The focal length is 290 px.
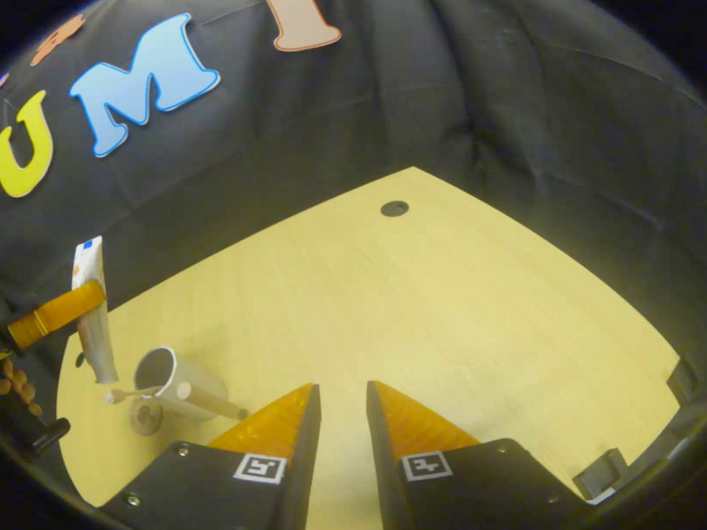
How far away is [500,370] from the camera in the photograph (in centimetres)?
25.2

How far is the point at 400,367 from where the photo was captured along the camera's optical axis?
0.289m

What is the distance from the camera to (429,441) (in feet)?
0.269

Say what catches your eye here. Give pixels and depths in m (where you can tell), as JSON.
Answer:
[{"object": "toothpaste tube", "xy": [91, 315]}, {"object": "desktop", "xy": [448, 315], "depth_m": 0.328}, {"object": "toothbrush", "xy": [116, 395]}, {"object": "small round coaster", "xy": [145, 418], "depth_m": 0.263}]

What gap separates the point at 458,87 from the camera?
57.2 cm

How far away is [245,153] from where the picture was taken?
1.760ft

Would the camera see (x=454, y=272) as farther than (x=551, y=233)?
No

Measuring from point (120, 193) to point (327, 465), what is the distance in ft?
2.320

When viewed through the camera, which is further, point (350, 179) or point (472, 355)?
point (350, 179)

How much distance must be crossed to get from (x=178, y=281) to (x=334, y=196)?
1.414 ft

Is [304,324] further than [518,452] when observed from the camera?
Yes

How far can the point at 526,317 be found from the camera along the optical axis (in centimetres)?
29.3

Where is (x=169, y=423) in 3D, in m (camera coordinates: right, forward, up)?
(-0.244, 0.262, -0.235)

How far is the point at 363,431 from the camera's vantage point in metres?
0.234

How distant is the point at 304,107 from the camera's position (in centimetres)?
53.1

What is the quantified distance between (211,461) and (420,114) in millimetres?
795

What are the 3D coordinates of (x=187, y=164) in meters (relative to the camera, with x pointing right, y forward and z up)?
(-0.343, 0.499, 0.253)

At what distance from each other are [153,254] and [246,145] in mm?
374
